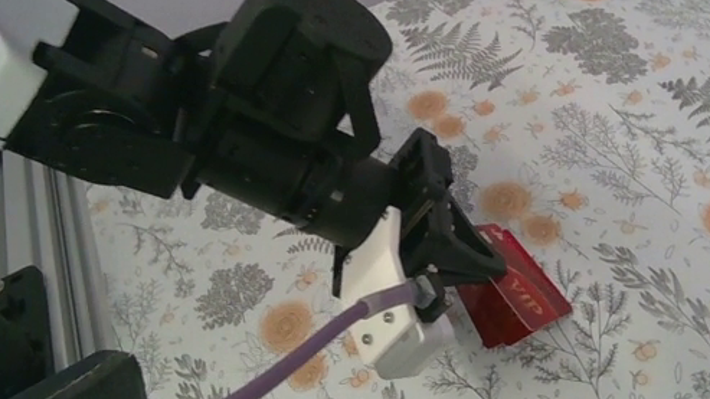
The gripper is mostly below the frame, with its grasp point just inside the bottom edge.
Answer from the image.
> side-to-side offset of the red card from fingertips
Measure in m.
right: 0.053
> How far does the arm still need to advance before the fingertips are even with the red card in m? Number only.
0.264
